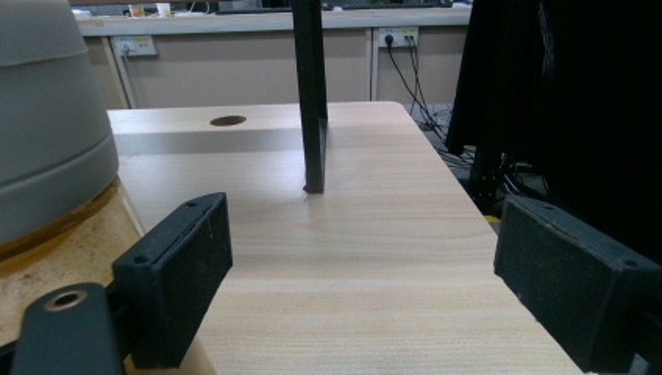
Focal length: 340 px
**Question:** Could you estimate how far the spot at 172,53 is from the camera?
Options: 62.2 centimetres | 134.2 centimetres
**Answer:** 134.2 centimetres

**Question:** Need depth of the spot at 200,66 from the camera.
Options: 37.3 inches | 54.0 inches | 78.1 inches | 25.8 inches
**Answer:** 54.0 inches

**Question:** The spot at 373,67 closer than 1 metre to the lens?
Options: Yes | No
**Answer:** No

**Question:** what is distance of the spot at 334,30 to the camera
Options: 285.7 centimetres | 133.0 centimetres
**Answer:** 133.0 centimetres

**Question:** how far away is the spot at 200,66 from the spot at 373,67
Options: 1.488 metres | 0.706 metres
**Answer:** 0.706 metres

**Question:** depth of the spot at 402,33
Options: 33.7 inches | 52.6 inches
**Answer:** 52.6 inches

